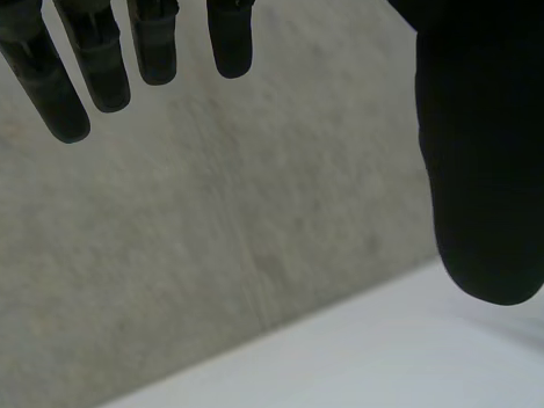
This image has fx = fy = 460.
camera to the spot at (62, 278) distance pls
Use cm.
=> Approx. 61.0 cm
depth check: the spot at (222, 307) vs the spot at (505, 317), which is farther
=> The spot at (222, 307)
Report the depth value at the spot at (109, 172). Use cm.
=> Approx. 62.6 cm
Estimate how far from the lens the spot at (374, 59) is. Use cm.
=> Approx. 75.6 cm
